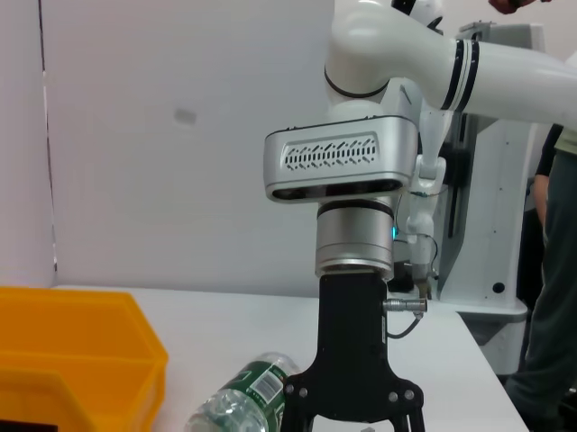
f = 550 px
est. distance the bottle at (x=248, y=400) to point (x=147, y=43) - 0.510 m
depth order the bin at (x=73, y=361) vs point (x=147, y=43) - farther - point (x=147, y=43)
point (x=103, y=138) observed depth - 0.774 m
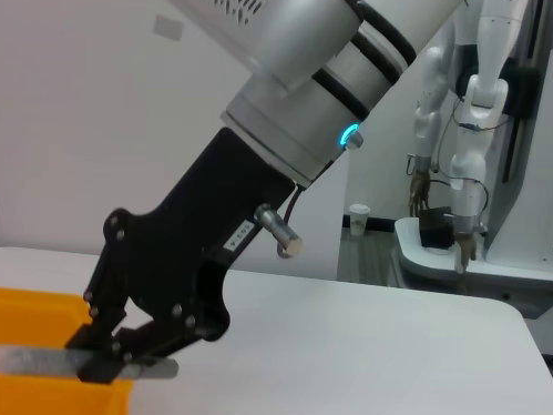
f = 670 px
est. distance point (x=411, y=238) to point (x=483, y=111) - 0.539 m
depth order point (x=483, y=111) vs point (x=327, y=310) - farther - point (x=483, y=111)
point (x=528, y=71) observed depth - 1.826 m
